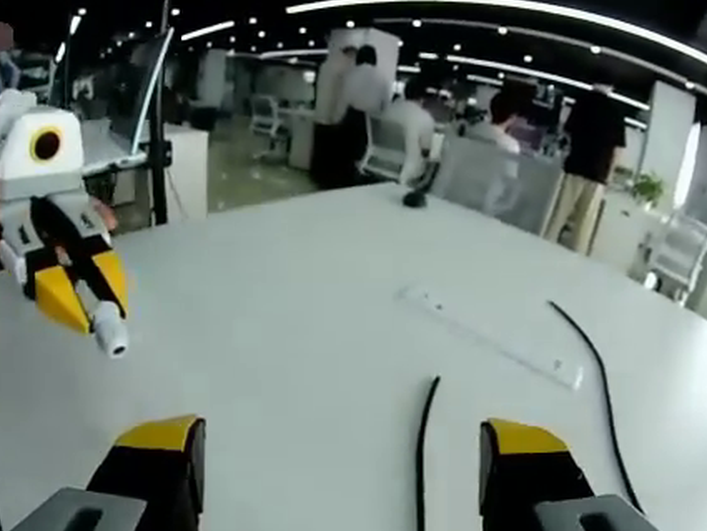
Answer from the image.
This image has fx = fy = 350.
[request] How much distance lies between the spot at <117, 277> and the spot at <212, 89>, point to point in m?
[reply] 5.59
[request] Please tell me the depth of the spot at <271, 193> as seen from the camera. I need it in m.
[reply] 3.38
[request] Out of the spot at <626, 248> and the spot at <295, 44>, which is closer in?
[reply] spot at <626, 248>
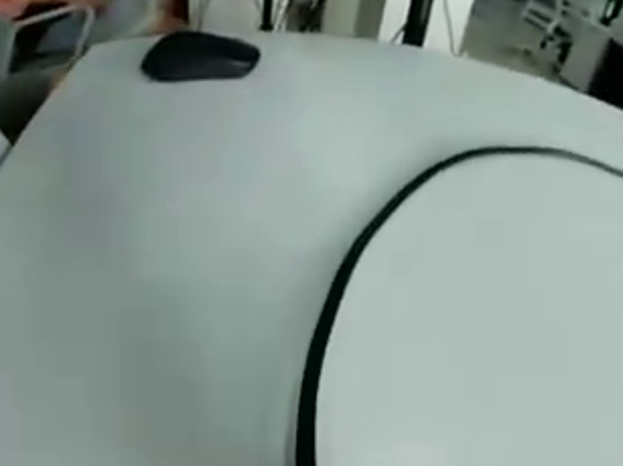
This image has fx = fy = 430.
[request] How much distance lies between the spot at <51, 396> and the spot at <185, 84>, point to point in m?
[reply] 0.27
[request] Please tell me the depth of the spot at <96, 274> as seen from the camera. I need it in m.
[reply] 0.17
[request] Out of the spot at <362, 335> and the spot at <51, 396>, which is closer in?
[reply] spot at <51, 396>
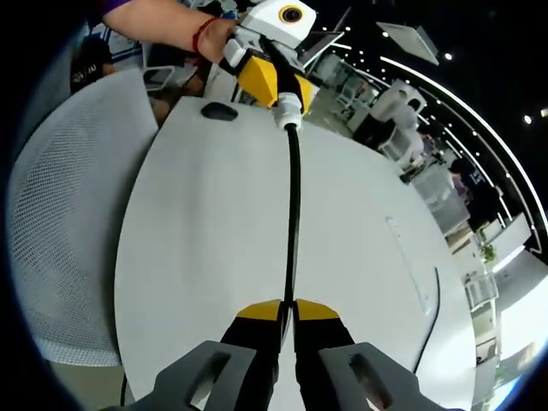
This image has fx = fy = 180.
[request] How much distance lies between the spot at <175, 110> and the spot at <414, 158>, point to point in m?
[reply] 3.12
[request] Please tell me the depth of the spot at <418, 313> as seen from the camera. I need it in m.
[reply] 0.29
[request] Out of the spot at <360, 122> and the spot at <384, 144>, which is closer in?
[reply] spot at <384, 144>
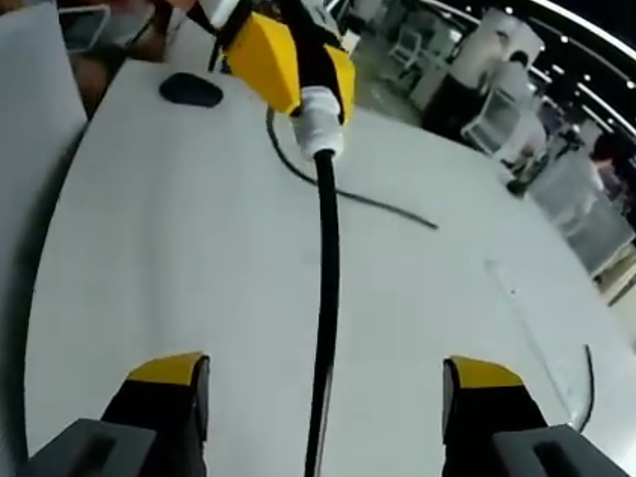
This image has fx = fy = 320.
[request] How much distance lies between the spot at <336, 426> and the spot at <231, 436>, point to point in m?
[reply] 0.08
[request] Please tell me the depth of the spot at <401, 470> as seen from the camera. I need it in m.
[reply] 0.20
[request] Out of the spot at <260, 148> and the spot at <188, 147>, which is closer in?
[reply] spot at <188, 147>
